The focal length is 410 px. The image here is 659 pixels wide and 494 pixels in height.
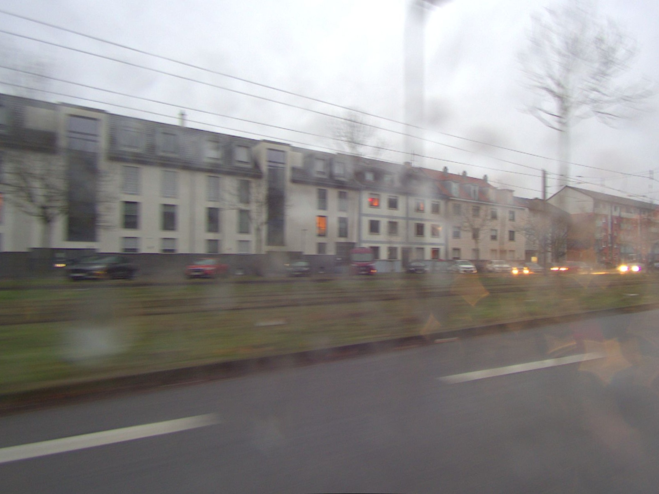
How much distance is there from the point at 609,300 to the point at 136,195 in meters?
34.3

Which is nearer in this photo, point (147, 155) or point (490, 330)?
point (490, 330)

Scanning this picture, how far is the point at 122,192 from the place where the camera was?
3442cm

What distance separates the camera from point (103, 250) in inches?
1333

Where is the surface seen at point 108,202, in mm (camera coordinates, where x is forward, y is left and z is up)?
(33884, 17622, 3434)

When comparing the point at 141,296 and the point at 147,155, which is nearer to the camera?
the point at 141,296

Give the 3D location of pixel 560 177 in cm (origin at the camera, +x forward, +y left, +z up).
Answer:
(1143, -677, 196)

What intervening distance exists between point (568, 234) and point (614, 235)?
223ft

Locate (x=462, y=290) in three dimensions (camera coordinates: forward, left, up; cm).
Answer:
(1444, -484, -152)

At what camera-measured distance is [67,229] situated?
32.6 meters

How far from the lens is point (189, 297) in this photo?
1132cm

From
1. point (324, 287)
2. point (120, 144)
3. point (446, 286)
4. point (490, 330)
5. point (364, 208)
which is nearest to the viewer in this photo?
point (490, 330)

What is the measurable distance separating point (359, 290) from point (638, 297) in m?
8.97

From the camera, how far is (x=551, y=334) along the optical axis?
730cm

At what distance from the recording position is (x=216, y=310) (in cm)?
878

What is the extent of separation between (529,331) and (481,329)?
0.87 meters

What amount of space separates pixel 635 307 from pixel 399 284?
350 inches

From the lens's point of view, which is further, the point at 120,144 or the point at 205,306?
the point at 120,144

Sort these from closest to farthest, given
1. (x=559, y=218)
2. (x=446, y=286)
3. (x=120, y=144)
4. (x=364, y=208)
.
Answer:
(x=559, y=218) → (x=446, y=286) → (x=120, y=144) → (x=364, y=208)

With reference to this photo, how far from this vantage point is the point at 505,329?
7.79 metres

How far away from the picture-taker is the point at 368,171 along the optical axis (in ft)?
161

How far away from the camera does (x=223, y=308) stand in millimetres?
9245

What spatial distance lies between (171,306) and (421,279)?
1411 cm
